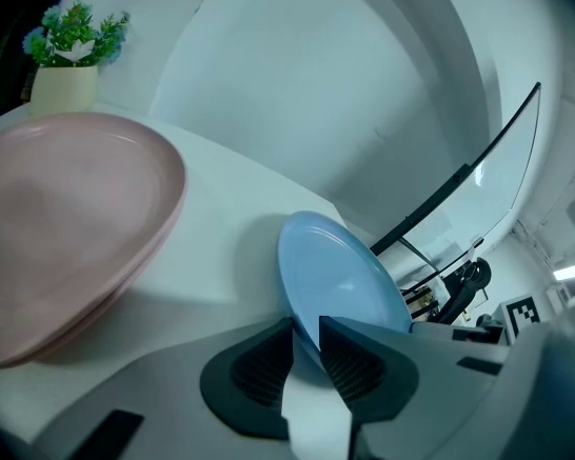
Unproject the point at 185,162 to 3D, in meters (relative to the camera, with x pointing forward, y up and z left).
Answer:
(0.204, 0.098, 0.147)

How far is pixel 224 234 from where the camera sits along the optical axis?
0.161 m

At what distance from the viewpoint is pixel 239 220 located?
0.190 meters

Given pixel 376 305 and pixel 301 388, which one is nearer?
pixel 301 388

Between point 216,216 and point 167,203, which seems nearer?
point 167,203

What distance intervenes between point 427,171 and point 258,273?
918 mm

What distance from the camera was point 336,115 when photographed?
0.441 metres

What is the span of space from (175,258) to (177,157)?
0.318ft

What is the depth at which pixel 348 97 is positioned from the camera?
0.401 meters

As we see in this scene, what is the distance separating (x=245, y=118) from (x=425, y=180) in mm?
872

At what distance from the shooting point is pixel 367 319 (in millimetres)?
159

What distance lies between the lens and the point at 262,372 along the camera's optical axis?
65 millimetres

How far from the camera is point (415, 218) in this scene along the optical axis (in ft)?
1.298

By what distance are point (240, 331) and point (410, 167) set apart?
0.858 meters

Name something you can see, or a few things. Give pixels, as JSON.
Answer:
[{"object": "pink plate", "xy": [60, 226]}]

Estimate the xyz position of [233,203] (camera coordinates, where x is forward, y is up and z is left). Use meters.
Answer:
(0.205, 0.035, 0.071)

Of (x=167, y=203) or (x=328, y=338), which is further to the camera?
(x=167, y=203)

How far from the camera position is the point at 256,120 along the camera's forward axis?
0.425 metres
